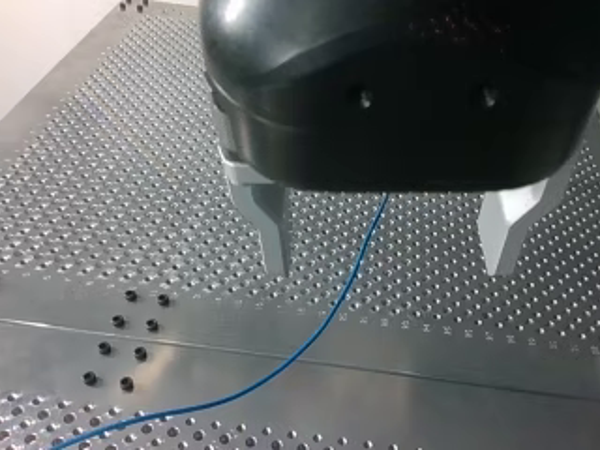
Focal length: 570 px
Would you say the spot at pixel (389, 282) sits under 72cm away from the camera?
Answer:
Yes
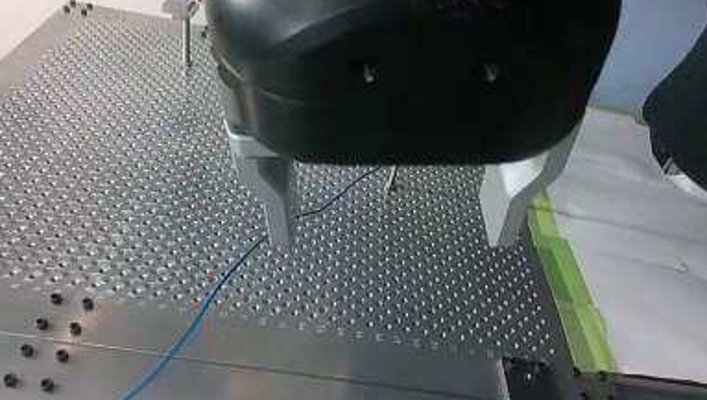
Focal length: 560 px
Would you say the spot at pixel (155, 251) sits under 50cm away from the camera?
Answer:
No
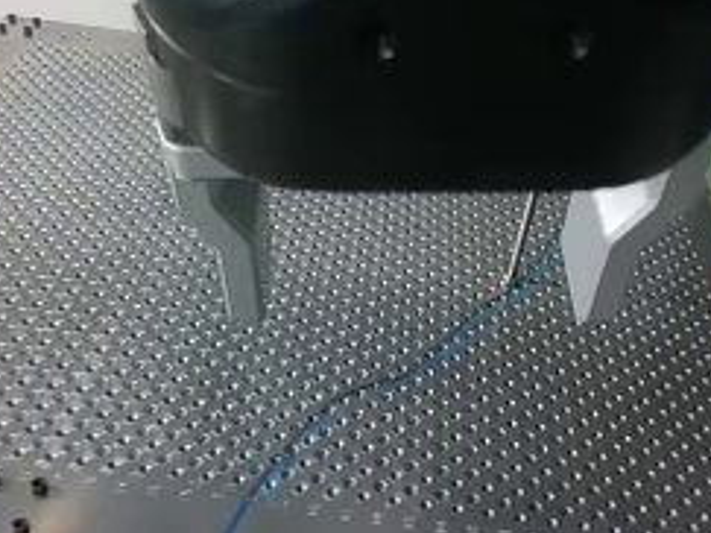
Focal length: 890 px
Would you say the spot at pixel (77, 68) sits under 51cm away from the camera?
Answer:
No
